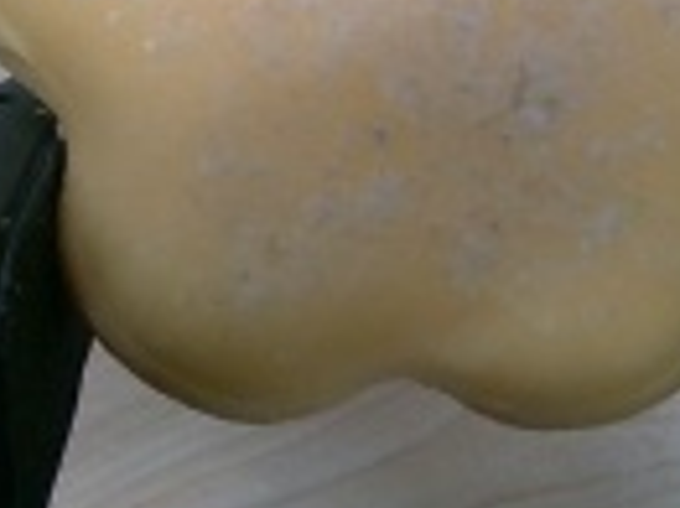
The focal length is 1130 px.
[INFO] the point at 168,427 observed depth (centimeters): 16.6
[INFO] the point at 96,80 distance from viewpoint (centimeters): 7.8
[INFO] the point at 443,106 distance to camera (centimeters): 7.8
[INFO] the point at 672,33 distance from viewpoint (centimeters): 7.8
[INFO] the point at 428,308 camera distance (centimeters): 8.3
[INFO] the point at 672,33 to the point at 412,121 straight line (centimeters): 1.9
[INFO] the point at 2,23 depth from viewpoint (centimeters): 7.9
